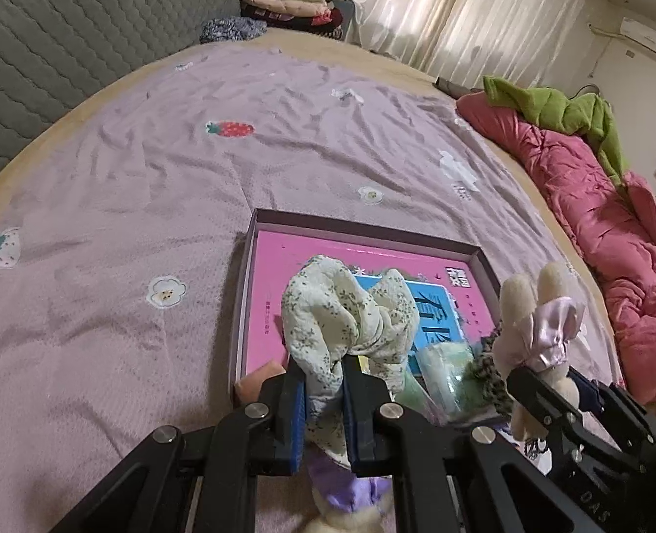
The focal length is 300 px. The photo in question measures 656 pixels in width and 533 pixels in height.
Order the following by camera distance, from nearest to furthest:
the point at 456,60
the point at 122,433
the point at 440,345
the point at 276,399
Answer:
the point at 276,399, the point at 122,433, the point at 440,345, the point at 456,60

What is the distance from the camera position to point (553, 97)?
2.356ft

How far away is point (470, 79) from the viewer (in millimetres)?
2213

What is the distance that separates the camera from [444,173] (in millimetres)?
530

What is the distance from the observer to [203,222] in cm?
30.3

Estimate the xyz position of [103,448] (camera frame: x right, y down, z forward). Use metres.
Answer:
(-0.158, 0.127, 0.138)

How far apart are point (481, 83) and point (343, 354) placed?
3134mm

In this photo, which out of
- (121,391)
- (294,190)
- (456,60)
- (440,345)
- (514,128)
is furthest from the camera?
(456,60)

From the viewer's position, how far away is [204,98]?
18.27 inches

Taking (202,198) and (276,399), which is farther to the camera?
(202,198)

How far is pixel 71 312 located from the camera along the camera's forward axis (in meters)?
0.191

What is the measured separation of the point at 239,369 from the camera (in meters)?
0.211

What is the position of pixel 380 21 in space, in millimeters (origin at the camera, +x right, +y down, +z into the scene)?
(450, -2097, 1910)

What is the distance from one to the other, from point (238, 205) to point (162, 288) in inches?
5.55

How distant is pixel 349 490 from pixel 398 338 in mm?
106

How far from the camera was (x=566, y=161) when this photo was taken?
0.695m

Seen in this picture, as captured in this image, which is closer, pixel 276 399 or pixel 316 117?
pixel 276 399

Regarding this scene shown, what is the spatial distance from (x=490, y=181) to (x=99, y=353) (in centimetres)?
73.4

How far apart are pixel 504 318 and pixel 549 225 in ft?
2.276

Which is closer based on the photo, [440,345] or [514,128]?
[440,345]

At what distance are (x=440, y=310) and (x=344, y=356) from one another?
24.6 centimetres

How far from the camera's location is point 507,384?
0.143 metres

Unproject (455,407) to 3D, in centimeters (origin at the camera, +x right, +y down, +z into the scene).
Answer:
(10.8, 11.8, 21.7)
